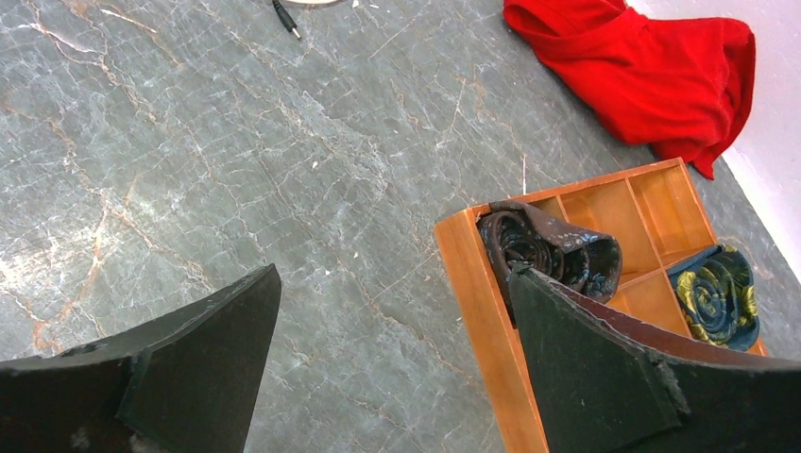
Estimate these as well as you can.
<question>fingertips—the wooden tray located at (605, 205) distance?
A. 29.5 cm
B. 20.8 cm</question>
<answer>A</answer>
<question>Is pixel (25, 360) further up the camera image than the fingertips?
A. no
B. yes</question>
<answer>A</answer>
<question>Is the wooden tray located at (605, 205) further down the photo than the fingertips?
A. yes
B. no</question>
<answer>B</answer>
